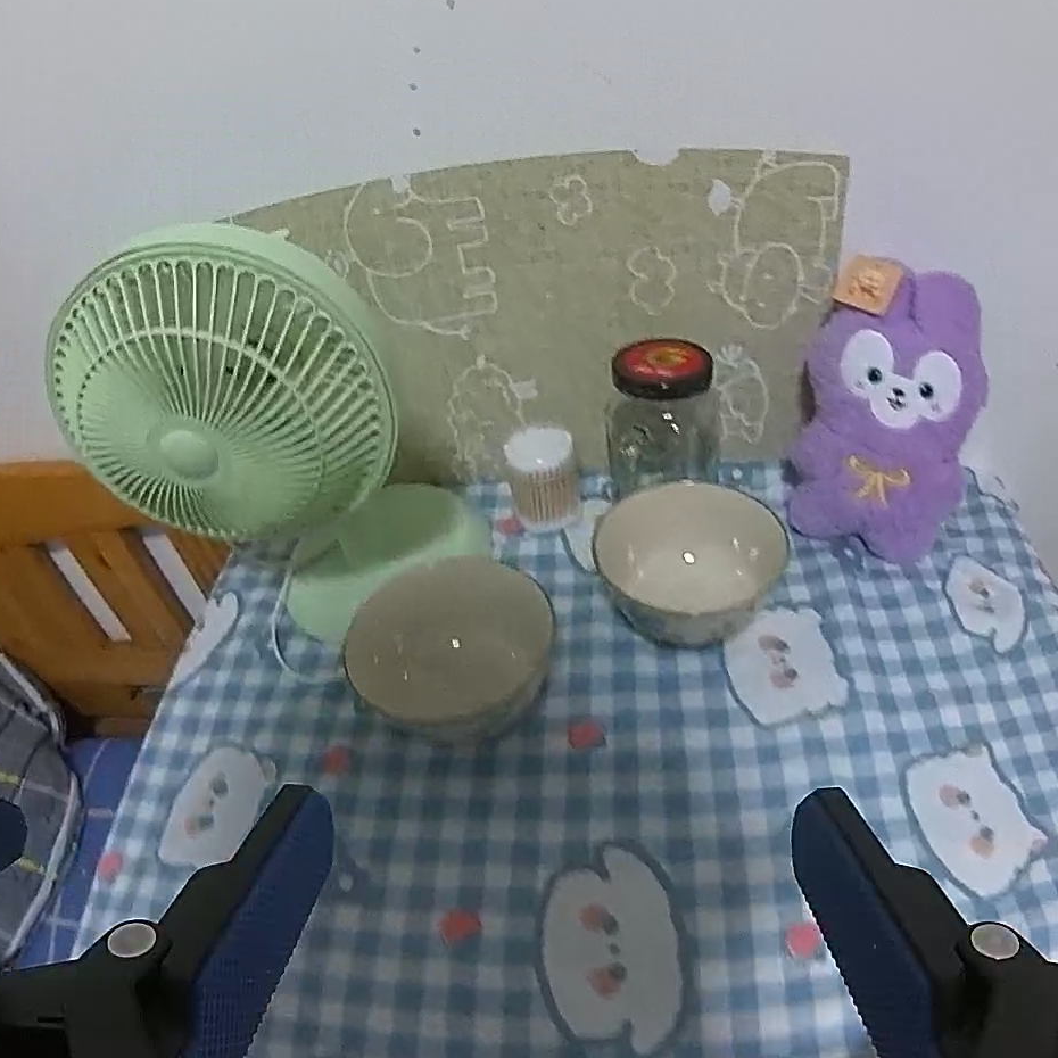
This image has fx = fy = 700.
If the purple plush @ 898,386 were mistakenly moved to exactly where the green fan @ 215,365 is, would it shift to the right or left?
left
After the wrist spins the camera half a turn around its viewing axis, where would the purple plush @ 898,386 be relative to the jar @ 664,412: right or left?
left
Suppose a depth-based mist overlay is applied to the picture. Which of the jar @ 664,412 or the green fan @ 215,365 would be hidden more by the mist?
the jar
Relative to the purple plush @ 898,386, does the green fan @ 215,365 belong to the background or the foreground of the shot?
the foreground
If the jar @ 664,412 were nudged slightly to the left in the image, would the gap between it and the green fan @ 215,365 in the photo shrink?
yes
